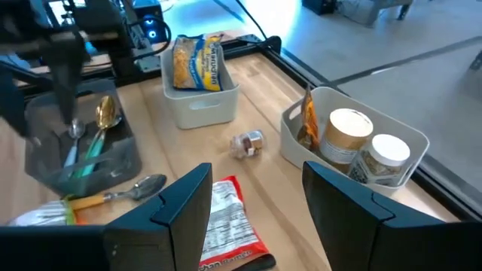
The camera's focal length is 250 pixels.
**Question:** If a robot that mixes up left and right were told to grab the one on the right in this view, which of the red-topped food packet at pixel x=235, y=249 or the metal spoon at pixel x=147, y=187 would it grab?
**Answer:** the metal spoon

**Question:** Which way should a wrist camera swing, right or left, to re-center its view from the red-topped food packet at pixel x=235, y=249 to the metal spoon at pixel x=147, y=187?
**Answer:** left

